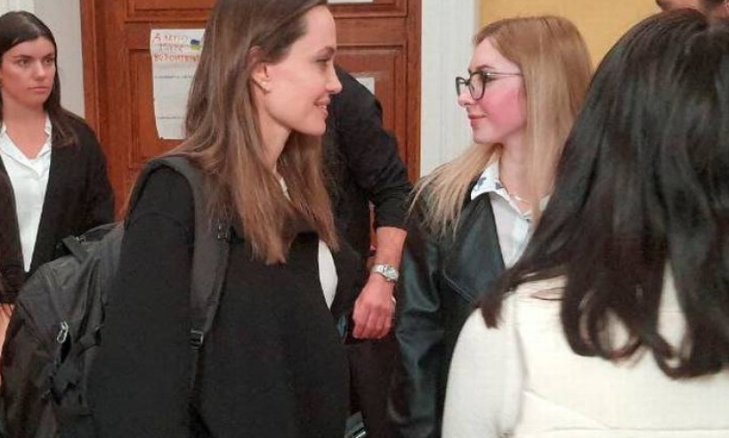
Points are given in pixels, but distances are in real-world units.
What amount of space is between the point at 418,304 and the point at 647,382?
0.80 meters

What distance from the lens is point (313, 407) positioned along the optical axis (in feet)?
5.01

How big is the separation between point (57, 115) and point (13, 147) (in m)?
0.18

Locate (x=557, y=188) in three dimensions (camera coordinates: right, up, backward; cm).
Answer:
(21, 3, -113)

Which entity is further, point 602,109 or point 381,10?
point 381,10

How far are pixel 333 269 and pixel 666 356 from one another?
79 cm

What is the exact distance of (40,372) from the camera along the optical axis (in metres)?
1.59

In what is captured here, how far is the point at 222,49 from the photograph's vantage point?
1602mm

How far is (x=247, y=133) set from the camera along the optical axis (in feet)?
5.19

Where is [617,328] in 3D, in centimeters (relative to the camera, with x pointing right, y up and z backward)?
(25, -11, -102)

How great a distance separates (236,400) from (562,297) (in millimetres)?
580

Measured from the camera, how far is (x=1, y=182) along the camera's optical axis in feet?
7.02

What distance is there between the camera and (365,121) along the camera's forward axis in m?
2.69

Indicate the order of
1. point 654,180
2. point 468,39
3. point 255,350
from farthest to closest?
point 468,39, point 255,350, point 654,180

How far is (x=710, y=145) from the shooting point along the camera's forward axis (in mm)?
1070

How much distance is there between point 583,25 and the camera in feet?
11.5

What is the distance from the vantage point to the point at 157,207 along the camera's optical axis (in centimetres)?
145

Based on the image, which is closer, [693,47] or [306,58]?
[693,47]

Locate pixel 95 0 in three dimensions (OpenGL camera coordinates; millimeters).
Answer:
(-1083, 882, -4003)

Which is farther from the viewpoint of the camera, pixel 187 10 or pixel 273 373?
pixel 187 10

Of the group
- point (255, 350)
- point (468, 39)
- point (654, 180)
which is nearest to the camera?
point (654, 180)

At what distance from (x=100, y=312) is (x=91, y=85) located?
2653 mm

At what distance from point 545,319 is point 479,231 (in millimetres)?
748
